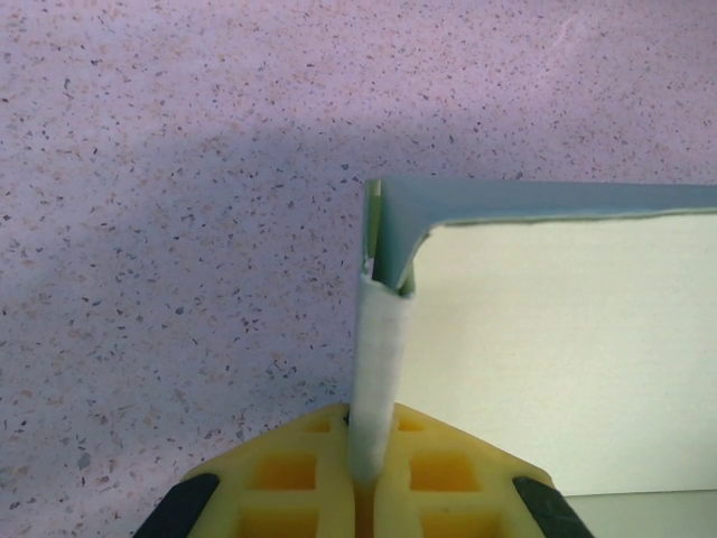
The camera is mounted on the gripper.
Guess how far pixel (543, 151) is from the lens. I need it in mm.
277 mm
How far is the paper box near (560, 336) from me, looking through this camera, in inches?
4.0 in
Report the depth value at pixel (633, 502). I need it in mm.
135 mm
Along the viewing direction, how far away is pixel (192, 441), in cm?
16.7 cm
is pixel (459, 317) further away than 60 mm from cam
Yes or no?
yes
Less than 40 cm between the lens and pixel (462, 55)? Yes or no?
yes
